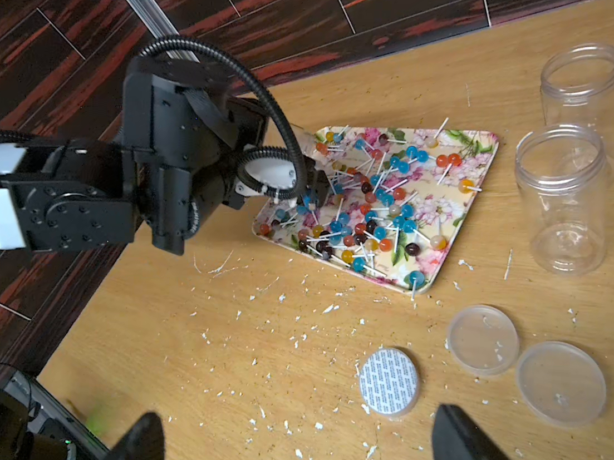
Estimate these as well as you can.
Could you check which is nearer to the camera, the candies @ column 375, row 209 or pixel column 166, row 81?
Pixel column 166, row 81, it seems.
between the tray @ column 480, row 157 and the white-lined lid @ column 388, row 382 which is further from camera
the tray
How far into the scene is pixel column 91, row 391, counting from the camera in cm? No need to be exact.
56 centimeters.
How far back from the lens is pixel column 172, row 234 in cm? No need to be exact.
29 centimeters or so.
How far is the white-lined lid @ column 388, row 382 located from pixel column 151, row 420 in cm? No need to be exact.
29 centimeters
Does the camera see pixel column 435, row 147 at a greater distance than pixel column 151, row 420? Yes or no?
Yes
